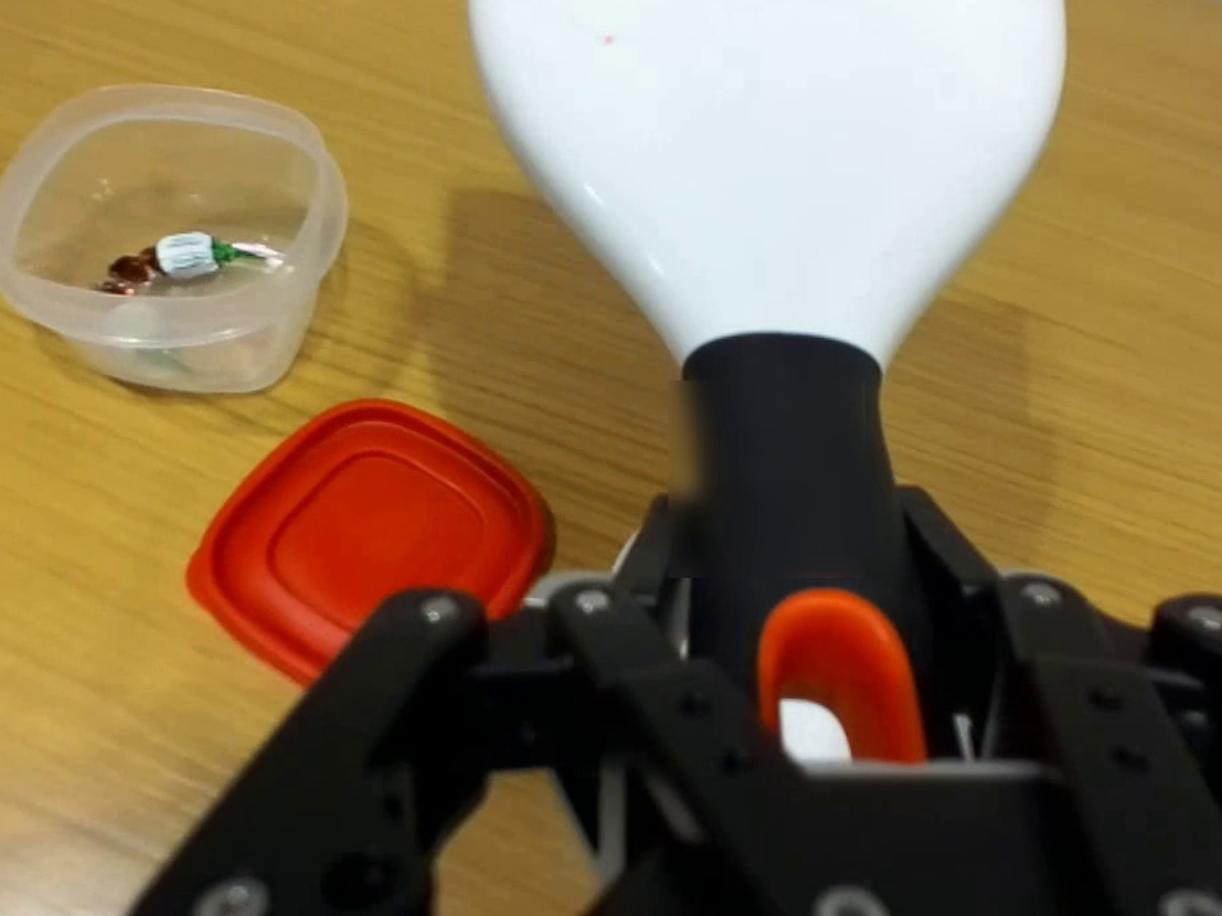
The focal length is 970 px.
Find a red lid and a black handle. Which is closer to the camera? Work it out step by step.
Red lid: pixel (379, 509), depth ~ 37.2 cm
Black handle: pixel (803, 529), depth ~ 14.3 cm
Compare the depths: 14.3 < 37.2
Closer: black handle
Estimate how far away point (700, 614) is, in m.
0.143
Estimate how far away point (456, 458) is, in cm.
38.7
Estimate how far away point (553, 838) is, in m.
0.322
